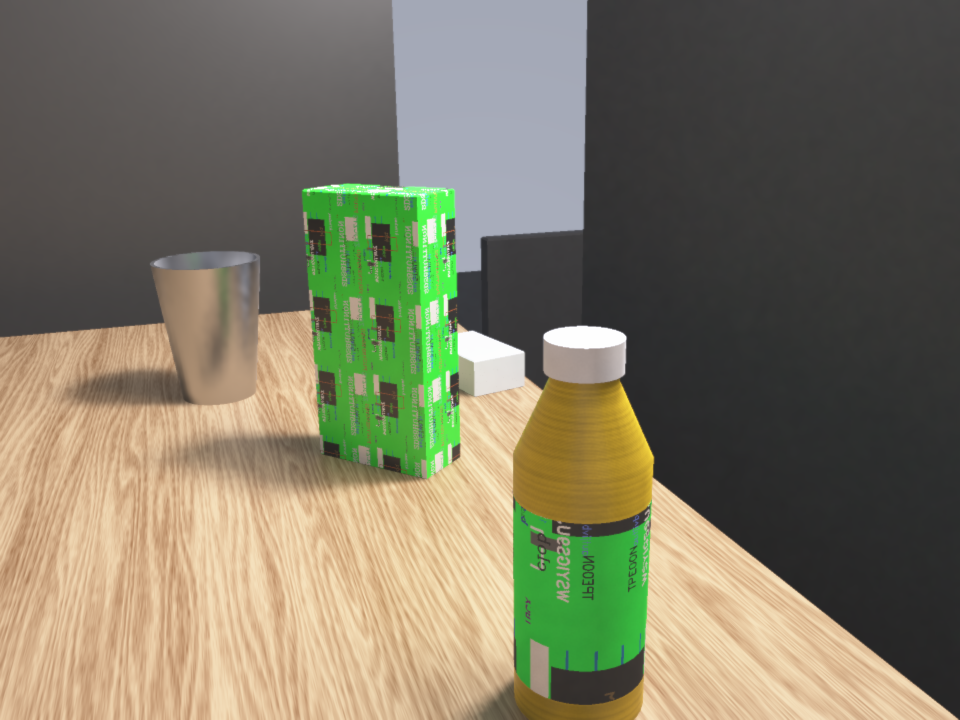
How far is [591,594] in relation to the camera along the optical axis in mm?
326

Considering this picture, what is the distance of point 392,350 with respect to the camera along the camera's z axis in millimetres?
563

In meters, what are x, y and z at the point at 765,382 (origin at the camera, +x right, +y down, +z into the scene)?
(0.257, 0.020, 0.798)

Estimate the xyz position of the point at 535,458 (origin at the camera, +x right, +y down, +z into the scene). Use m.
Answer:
(0.020, 0.036, 0.323)

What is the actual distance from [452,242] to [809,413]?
1.196 feet

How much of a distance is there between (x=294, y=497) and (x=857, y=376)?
17.07 inches

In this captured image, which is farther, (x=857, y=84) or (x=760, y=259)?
(x=760, y=259)

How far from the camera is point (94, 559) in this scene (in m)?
0.48

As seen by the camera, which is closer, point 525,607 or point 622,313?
point 525,607

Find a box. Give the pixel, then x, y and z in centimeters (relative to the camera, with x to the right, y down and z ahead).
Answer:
(385, 324), at (-6.0, -2.2, 56.1)

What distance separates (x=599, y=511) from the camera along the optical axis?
0.32 meters

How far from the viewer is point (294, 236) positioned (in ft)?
3.88

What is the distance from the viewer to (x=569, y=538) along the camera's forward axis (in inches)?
12.63

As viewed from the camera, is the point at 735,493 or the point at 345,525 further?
the point at 735,493

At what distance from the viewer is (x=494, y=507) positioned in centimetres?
53.7

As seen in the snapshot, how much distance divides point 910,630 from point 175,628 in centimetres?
52.8

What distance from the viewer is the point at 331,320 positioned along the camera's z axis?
583 millimetres

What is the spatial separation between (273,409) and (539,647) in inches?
16.57
